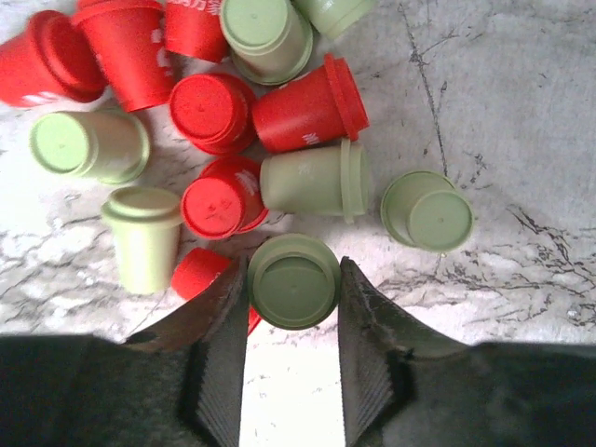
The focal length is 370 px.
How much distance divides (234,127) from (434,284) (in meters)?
0.12

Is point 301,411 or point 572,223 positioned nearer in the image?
point 572,223

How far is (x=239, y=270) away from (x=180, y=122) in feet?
0.20

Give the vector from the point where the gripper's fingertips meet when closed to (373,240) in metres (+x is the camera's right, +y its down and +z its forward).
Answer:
(0.042, -0.010, 0.033)

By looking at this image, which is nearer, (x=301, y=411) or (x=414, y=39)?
(x=414, y=39)

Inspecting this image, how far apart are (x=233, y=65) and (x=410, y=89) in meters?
0.08

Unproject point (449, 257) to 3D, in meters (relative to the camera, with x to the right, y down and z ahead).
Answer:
(0.074, 0.016, 0.182)

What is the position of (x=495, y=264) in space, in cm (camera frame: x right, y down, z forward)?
(9.8, 1.9, 18.2)

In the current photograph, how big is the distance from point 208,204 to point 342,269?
0.06 m

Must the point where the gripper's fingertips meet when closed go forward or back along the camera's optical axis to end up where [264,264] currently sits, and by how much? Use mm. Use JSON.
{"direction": "back", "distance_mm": 19}

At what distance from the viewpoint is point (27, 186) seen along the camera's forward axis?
0.606 feet

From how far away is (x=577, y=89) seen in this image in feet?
0.54

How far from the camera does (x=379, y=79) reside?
0.17 m

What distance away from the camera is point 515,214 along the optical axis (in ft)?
0.58

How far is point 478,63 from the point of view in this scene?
0.17 metres

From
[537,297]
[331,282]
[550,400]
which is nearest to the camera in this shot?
[550,400]

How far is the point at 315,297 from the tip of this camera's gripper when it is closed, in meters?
0.02

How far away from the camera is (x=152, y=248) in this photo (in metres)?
0.16

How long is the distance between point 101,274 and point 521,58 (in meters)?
0.23

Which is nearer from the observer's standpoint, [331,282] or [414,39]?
[331,282]

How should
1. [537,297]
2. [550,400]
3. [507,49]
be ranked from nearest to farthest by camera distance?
[550,400] → [507,49] → [537,297]

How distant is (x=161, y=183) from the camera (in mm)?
181

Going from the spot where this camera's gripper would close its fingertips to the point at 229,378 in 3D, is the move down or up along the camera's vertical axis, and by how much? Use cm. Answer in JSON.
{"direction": "down", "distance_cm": 2.2}

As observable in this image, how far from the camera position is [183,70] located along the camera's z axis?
17.0cm

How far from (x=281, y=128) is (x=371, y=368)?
10.5cm

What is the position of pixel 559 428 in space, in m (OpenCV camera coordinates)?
(0.021, 0.016, 0.029)

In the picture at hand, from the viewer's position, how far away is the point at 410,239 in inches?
6.18
